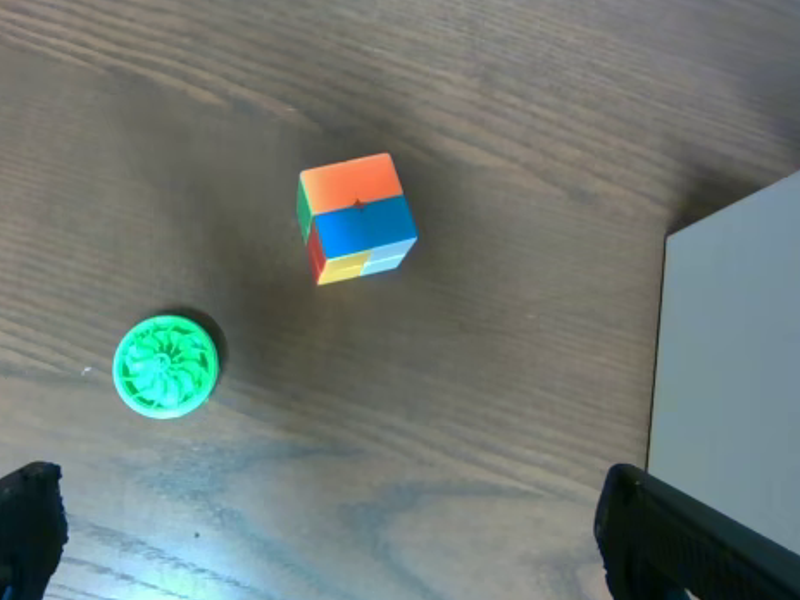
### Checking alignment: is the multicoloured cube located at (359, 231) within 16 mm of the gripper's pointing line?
no

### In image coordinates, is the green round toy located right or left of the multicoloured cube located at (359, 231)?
left

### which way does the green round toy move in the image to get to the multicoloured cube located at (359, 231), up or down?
up

